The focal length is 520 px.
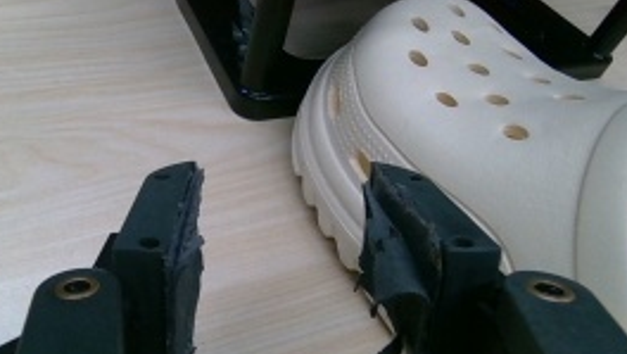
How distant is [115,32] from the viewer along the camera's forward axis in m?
0.28

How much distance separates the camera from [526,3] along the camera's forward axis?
40.2cm

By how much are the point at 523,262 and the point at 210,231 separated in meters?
0.11

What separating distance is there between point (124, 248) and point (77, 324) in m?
0.01

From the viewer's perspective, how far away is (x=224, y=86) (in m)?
0.26

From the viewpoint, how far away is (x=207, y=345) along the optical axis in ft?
0.57

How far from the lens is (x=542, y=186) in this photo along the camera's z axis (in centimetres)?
15.7

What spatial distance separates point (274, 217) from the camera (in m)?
0.22

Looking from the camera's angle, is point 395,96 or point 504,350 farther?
point 395,96

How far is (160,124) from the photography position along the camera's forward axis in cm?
23.8

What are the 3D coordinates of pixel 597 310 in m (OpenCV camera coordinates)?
(0.035, 0.017, 0.071)

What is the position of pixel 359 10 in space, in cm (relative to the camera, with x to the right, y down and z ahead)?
(3.0, -11.5, 36.4)

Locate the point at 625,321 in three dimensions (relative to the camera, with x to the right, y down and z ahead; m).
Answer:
(0.075, 0.036, 0.137)

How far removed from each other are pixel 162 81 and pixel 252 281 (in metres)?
0.12

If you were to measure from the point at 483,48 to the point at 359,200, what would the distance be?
0.08 metres

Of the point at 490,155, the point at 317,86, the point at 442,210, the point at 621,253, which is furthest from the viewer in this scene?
the point at 317,86

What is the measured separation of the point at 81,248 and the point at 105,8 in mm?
170

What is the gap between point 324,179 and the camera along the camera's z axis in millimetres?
210

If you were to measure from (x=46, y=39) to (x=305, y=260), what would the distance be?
18.2cm

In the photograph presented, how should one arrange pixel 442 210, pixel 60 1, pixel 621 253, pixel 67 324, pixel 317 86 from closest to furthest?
pixel 67 324 < pixel 442 210 < pixel 621 253 < pixel 317 86 < pixel 60 1

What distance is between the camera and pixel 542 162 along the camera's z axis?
161mm

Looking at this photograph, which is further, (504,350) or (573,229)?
(573,229)

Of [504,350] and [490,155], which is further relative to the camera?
[490,155]
